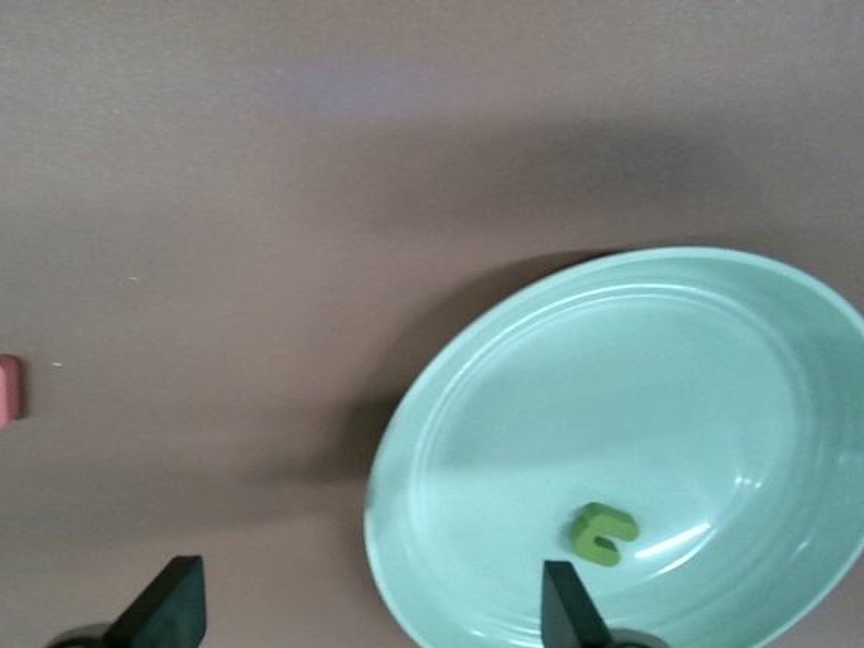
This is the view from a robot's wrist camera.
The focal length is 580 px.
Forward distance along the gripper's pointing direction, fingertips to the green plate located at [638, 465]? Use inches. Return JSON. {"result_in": 2.6}
